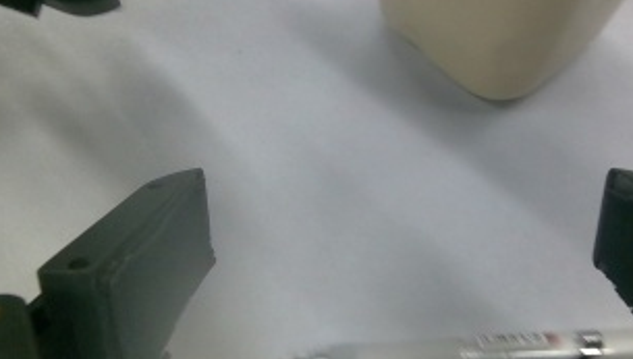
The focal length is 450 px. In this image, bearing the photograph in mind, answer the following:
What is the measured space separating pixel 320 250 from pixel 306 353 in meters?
0.034

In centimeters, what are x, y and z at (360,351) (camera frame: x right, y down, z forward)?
(1.4, 5.4, 14.3)

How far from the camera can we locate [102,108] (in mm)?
196

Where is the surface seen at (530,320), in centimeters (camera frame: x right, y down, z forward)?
(7.0, 4.6, 14.1)

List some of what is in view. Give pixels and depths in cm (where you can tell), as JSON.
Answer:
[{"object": "clear pen", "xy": [484, 353]}, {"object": "worktop", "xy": [287, 150], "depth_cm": 17.9}]

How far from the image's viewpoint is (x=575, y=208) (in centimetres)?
15.6

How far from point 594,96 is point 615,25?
0.045 m

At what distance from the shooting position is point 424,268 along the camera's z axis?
152 mm

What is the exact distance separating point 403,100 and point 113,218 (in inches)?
5.29

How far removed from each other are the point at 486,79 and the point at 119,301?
0.471ft

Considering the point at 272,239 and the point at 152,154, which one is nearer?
the point at 272,239

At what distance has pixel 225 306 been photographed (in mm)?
154

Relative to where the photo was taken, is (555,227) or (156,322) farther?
(555,227)

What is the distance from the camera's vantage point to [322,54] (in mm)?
199

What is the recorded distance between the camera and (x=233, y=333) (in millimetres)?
150

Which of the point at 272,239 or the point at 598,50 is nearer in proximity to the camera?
the point at 272,239

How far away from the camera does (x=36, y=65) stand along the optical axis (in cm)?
21.0

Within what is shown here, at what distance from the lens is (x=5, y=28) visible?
223 mm
